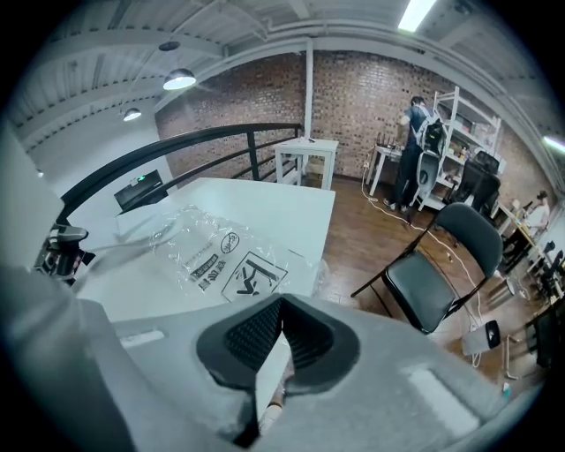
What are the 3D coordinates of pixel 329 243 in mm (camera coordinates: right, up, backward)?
(450, -136, -1264)

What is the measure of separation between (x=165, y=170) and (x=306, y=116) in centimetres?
592.9

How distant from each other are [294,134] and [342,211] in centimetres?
184.2

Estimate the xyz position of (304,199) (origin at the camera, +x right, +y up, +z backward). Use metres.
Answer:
(0.055, 0.083, -0.356)

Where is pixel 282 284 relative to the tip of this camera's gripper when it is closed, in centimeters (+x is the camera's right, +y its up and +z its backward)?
(0.4, -2.5, -7.3)

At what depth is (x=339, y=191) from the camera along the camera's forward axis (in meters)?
2.06

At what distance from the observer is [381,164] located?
1560 mm

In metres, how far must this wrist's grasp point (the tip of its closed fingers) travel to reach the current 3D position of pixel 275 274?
0.09

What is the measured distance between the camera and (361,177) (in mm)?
2294

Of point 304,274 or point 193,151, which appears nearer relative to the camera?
point 304,274

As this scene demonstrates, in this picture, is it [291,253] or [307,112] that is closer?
[291,253]

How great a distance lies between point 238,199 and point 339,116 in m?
2.59

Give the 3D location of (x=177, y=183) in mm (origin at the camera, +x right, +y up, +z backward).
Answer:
(-613, 266, -622)

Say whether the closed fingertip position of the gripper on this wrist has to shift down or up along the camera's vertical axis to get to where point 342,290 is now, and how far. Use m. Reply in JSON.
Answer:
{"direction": "down", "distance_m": 0.409}

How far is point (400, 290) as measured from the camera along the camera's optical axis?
1.545ft

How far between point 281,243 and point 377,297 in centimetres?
105.8

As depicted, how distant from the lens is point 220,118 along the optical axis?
251.5cm

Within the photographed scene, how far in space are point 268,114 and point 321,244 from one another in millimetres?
3074

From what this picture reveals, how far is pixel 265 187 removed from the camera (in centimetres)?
42.8

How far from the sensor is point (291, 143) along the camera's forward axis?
128.3 cm

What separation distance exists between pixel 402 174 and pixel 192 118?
4946 millimetres

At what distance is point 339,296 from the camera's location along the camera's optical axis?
0.89 m

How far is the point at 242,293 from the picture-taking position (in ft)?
0.56

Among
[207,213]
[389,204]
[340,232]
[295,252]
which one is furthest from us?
[389,204]

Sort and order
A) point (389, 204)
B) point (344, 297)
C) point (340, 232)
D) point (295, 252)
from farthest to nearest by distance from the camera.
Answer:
point (389, 204) → point (340, 232) → point (344, 297) → point (295, 252)

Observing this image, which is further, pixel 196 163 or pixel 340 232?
pixel 196 163

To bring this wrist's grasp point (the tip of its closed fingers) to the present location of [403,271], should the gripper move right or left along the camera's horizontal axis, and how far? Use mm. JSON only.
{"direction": "right", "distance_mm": 630}
